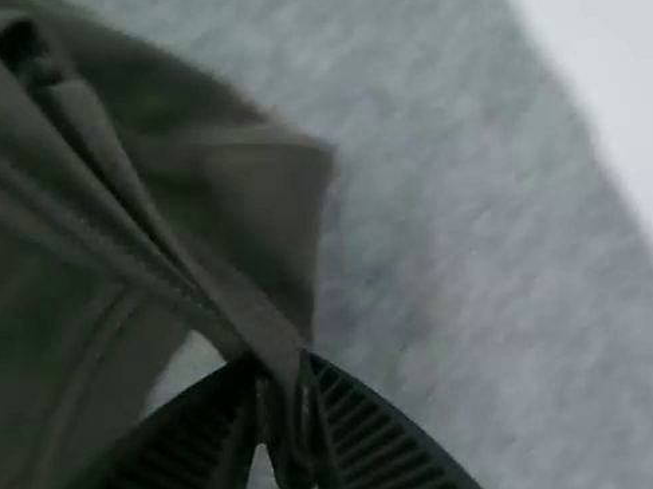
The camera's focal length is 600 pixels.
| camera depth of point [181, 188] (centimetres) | 18.6 |
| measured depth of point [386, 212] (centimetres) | 25.1 |
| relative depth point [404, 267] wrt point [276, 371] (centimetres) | 13.4 |
